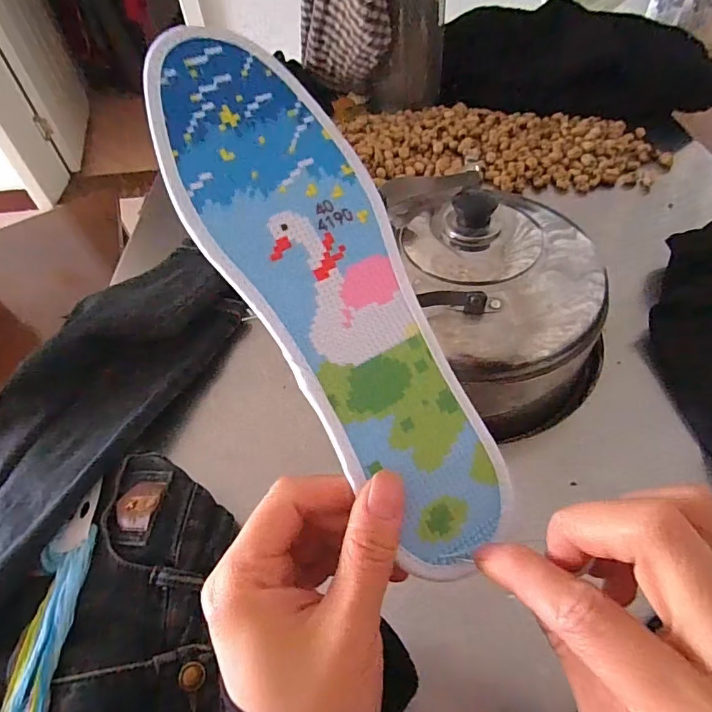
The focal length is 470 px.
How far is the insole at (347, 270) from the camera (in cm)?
18.9
